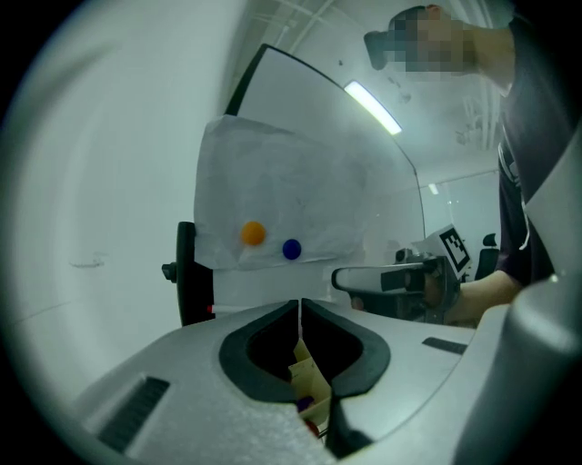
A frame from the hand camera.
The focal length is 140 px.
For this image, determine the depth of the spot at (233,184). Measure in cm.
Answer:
Around 16.2 centimeters.
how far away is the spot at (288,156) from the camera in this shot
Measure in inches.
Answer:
7.8 inches from the camera.
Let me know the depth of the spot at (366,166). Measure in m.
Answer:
0.347 meters, roughly.
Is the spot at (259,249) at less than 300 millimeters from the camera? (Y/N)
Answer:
Y
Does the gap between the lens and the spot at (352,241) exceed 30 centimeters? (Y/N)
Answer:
N
